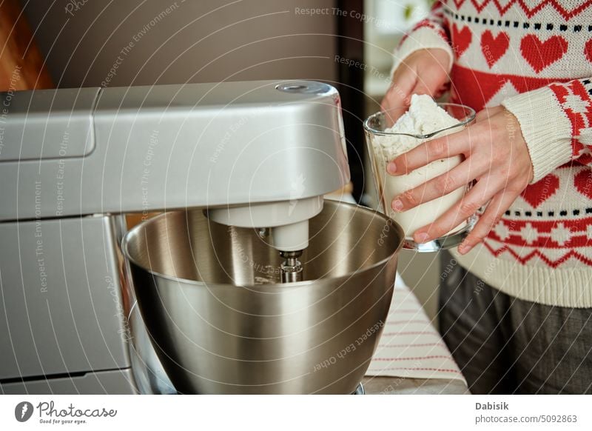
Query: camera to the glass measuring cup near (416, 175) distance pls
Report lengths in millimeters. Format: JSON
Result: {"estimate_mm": 812}
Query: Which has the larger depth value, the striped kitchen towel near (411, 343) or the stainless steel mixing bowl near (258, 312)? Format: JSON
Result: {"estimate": "striped kitchen towel"}
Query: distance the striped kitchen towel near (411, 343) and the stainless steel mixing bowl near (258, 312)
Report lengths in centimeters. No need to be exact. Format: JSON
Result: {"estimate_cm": 30}
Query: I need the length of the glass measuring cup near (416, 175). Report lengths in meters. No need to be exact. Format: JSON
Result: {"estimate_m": 0.14}
